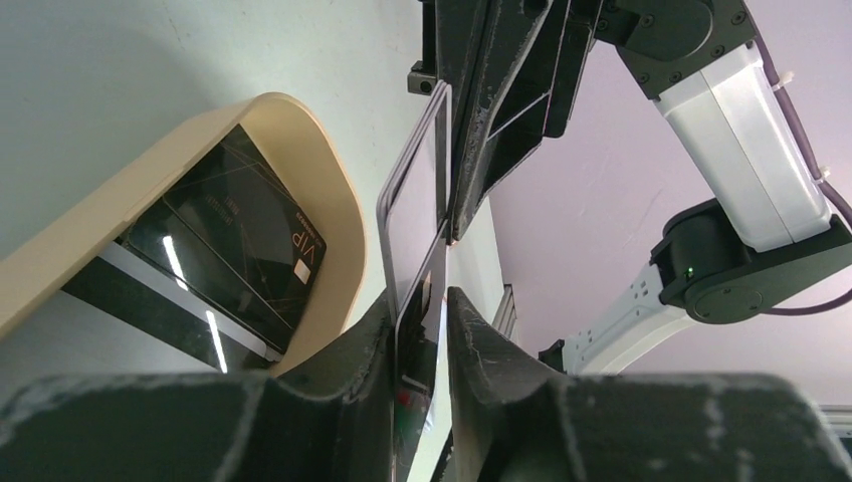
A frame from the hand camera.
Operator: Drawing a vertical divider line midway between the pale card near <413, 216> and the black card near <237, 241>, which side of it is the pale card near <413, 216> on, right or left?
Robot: right
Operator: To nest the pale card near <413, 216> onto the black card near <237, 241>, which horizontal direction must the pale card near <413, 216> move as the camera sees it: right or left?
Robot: left
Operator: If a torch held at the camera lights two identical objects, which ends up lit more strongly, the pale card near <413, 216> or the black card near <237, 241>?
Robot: the pale card
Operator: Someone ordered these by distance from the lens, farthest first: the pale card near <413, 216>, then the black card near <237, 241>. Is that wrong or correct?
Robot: wrong
